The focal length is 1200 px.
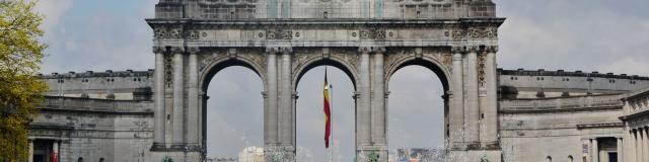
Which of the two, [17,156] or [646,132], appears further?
[646,132]

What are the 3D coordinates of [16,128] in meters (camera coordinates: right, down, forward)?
(-14.53, 2.23, 56.59)

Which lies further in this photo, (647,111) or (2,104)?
(647,111)

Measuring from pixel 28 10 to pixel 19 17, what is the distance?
0.55 meters

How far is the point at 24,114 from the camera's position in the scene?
58531 mm

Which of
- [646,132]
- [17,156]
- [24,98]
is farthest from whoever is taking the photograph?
[646,132]

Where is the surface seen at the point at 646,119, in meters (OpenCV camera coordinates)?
(21.25, 2.58, 79.12)

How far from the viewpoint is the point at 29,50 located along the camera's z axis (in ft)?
186

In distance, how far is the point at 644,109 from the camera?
7969 cm

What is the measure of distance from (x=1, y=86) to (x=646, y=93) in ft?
141

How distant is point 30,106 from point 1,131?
1.80 metres

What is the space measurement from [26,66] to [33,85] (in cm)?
105

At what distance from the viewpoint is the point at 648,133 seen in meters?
79.1

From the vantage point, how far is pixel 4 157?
58781 millimetres

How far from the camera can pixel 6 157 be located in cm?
6041

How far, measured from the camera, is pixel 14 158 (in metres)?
60.7

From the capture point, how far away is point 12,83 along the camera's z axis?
56344 mm

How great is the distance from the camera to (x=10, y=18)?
57156 mm

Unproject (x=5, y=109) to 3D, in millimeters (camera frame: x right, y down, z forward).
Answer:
(-18310, 1659, 68812)

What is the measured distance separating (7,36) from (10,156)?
242 inches

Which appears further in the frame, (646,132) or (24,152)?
(646,132)

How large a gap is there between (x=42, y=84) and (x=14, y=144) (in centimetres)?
529

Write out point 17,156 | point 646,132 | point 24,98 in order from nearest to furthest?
1. point 24,98
2. point 17,156
3. point 646,132
